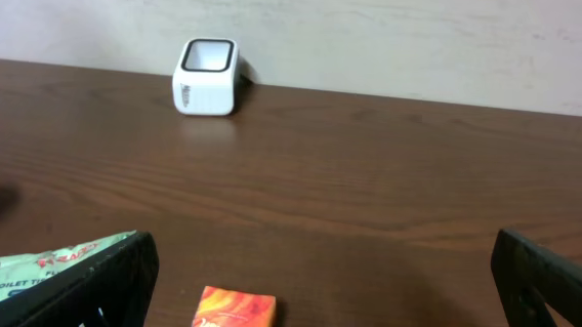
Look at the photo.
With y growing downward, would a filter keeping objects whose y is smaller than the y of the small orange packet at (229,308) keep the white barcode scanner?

Yes.

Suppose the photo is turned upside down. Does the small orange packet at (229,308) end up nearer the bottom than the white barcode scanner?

No.

